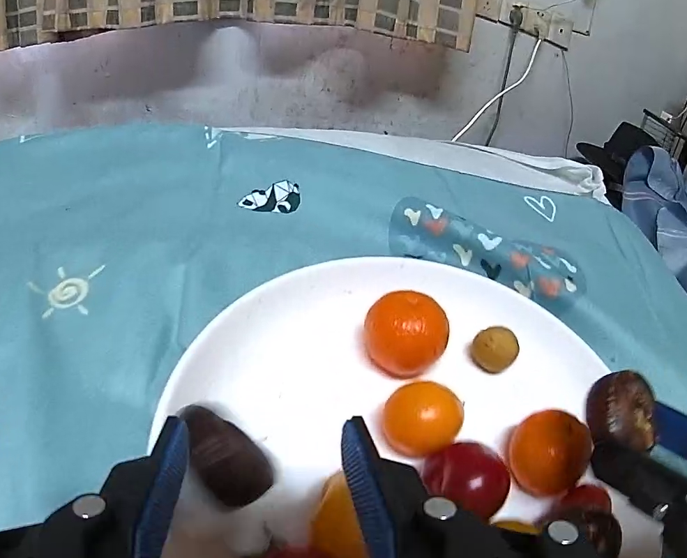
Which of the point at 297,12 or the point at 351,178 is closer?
the point at 351,178

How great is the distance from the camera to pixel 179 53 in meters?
0.766

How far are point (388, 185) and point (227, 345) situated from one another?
10.35 inches

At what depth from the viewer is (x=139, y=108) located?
0.813 m

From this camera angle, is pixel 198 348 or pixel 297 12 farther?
pixel 297 12

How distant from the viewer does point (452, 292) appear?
0.872 feet

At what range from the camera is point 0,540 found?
51mm

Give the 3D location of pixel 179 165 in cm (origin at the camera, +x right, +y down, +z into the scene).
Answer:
(-14.8, -10.8, 36.8)

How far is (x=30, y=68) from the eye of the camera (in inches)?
25.87

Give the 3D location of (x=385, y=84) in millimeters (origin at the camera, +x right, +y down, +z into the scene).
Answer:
(114, -458, 942)

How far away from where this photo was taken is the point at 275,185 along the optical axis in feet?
1.199

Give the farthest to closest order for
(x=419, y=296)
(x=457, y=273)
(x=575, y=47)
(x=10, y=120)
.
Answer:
(x=575, y=47) > (x=10, y=120) > (x=457, y=273) > (x=419, y=296)

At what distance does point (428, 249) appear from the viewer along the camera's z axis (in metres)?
0.319

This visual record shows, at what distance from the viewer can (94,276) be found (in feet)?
0.754

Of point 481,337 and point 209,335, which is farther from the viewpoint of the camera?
point 481,337

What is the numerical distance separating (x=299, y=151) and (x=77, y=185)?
21.9 centimetres

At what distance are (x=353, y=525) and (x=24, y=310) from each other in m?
0.211

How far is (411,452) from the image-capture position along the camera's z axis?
0.586ft

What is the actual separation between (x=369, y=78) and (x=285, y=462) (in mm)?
932

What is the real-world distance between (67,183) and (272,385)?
0.914 ft

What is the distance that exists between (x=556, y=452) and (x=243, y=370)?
0.519 feet

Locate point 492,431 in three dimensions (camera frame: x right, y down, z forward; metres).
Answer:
(0.084, 0.080, 0.214)

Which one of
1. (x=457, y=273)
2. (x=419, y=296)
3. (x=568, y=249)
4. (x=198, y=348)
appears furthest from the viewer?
(x=568, y=249)
